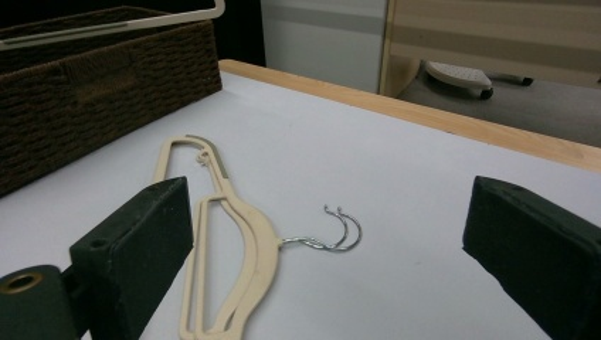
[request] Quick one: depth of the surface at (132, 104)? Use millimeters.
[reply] 441 millimeters
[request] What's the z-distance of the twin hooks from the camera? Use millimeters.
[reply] 299 millimeters
